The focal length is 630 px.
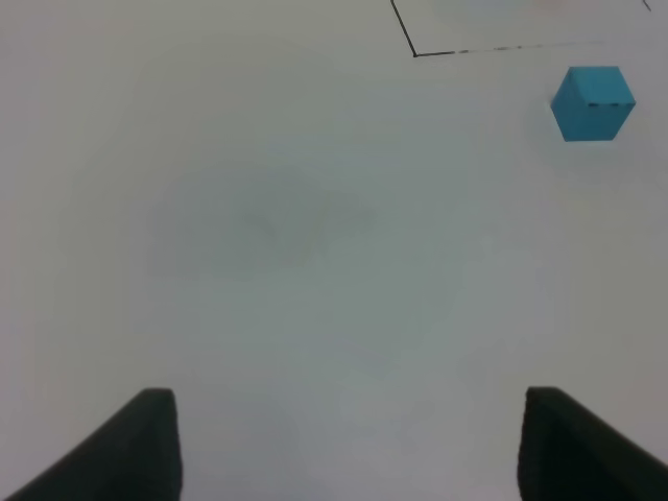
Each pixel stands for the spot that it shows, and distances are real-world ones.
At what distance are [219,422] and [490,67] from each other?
1.165 ft

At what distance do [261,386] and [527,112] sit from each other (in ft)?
0.98

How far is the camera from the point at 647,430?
1.188ft

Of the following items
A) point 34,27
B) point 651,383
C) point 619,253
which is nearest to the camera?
point 651,383

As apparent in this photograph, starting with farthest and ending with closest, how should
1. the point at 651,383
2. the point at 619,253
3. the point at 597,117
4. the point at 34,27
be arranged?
the point at 34,27 → the point at 597,117 → the point at 619,253 → the point at 651,383

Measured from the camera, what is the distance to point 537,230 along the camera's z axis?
0.44 m

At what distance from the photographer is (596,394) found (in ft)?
1.22

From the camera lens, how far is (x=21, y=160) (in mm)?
444

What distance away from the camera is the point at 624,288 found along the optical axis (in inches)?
16.27

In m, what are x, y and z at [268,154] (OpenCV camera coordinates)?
(-0.046, -0.067, 0.460)

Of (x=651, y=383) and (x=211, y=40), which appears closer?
(x=651, y=383)

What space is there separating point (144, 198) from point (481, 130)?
252 millimetres

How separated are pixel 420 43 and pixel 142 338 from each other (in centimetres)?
33.3

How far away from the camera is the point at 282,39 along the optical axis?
530 mm

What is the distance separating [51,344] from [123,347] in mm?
41

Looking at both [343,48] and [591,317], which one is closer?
[591,317]

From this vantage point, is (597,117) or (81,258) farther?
(597,117)

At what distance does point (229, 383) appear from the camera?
363 mm

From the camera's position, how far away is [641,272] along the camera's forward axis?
42.1 cm

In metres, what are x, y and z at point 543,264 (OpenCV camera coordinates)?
(0.138, 0.012, 0.420)

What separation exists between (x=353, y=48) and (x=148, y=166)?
0.20 m

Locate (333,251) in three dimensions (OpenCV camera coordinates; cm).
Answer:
(0.0, 0.3, 41.7)

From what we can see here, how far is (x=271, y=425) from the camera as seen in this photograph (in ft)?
1.15
